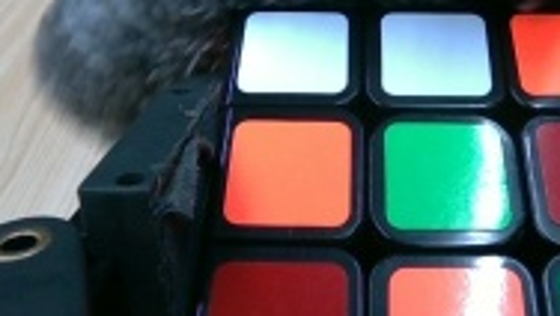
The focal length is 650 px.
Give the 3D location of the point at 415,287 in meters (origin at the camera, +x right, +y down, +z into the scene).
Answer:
(0.015, 0.015, 0.072)

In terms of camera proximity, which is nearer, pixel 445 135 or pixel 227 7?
pixel 445 135

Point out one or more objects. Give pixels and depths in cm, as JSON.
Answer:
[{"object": "cube", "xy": [451, 210], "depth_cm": 7.7}]

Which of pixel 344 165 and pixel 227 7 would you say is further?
pixel 227 7

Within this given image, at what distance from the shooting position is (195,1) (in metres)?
0.12

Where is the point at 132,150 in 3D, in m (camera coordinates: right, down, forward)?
(-0.017, -0.001, 0.080)

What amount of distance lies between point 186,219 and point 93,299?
1.4cm

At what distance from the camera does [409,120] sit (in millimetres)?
85

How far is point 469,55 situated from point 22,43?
304 mm

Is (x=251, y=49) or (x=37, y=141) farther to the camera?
(x=37, y=141)

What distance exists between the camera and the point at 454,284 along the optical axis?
7.1 cm

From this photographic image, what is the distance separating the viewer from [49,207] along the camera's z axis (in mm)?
273

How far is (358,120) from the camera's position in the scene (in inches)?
3.40

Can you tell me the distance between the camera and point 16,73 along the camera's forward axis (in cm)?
33.3

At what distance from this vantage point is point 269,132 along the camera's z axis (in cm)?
8.7

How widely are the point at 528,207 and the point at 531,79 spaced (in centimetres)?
2.0

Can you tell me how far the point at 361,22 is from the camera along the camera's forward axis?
9.5 centimetres
